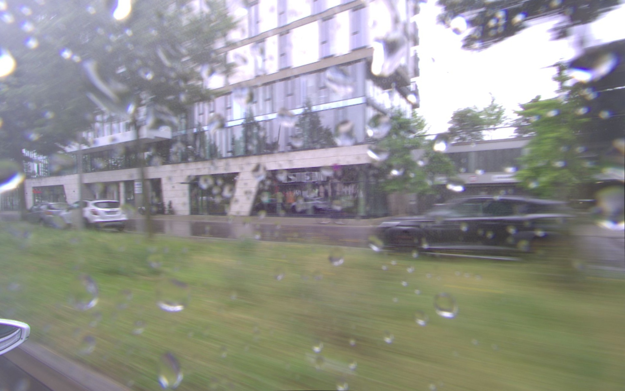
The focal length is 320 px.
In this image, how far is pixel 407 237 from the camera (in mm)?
7637

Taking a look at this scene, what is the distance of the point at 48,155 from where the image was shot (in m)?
15.1

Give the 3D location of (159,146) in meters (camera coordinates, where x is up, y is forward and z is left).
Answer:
(5.73, 34.46, 16.48)

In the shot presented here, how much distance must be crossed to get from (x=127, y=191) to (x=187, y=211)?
1120 cm

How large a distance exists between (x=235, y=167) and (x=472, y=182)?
19.4 metres

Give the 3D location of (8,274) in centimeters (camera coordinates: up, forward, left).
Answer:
(-131, 600, 571)

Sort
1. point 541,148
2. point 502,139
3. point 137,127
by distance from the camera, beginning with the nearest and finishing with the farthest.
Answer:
1. point 137,127
2. point 541,148
3. point 502,139

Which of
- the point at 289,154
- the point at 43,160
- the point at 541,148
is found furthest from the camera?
the point at 289,154

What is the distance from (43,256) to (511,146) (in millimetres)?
28314

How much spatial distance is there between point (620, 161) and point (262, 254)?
5.61 meters

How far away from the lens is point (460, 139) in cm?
2930

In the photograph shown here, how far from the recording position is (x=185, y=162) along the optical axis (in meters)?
29.3

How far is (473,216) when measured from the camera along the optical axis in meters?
7.10

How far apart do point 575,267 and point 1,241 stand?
47.8 feet

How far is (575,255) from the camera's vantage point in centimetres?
434

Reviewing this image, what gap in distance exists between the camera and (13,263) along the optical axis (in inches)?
271

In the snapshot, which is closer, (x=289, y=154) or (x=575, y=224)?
(x=575, y=224)

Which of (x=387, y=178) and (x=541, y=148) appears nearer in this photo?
(x=541, y=148)

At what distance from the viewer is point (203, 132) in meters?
28.4

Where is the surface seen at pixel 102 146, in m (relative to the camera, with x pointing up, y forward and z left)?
(5.41, 32.89, 21.62)

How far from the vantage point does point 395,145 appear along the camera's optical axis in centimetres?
1841

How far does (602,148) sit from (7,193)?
241 ft
